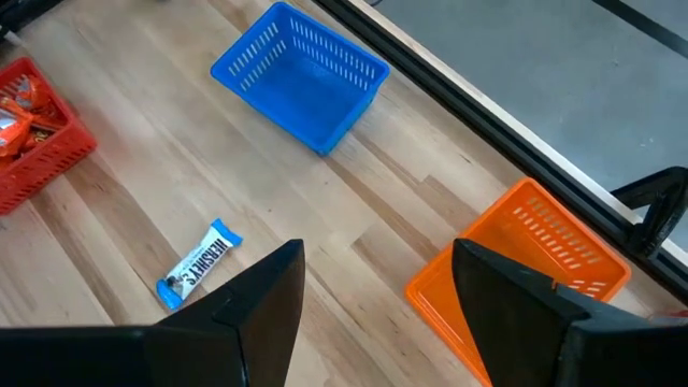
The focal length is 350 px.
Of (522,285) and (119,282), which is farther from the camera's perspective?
(119,282)

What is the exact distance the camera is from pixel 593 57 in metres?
1.386

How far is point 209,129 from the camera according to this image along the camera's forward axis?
402 mm

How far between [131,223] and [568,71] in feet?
5.154

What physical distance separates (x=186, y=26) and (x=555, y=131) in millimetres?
1300

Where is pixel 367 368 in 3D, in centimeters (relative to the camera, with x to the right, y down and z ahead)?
(1.4, 16.2, 32.2)

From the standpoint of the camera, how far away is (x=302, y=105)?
401mm

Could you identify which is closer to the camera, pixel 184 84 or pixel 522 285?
pixel 522 285

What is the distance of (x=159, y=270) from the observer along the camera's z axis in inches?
14.09

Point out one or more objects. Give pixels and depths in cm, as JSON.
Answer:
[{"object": "lone bar", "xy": [199, 263], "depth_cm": 34.5}, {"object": "blue basket", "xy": [302, 75], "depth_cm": 41.2}]

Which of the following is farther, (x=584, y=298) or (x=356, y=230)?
(x=356, y=230)

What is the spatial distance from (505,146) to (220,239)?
309 mm

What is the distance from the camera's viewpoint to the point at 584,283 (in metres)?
0.316

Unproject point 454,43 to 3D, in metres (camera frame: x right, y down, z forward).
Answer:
(0.423, -0.620, 1.436)

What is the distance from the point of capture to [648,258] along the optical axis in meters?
0.315

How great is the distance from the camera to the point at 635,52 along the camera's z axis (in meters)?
1.385

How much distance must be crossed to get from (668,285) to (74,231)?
1.970ft

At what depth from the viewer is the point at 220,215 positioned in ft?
1.220
